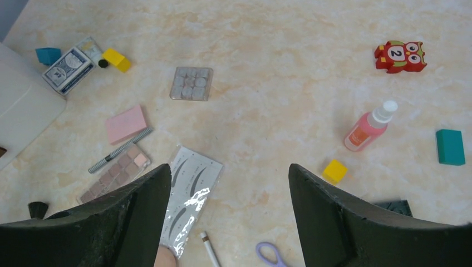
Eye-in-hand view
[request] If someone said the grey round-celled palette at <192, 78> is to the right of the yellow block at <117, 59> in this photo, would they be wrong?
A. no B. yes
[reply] A
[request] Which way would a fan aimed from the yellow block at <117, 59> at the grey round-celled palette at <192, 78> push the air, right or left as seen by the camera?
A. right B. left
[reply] A
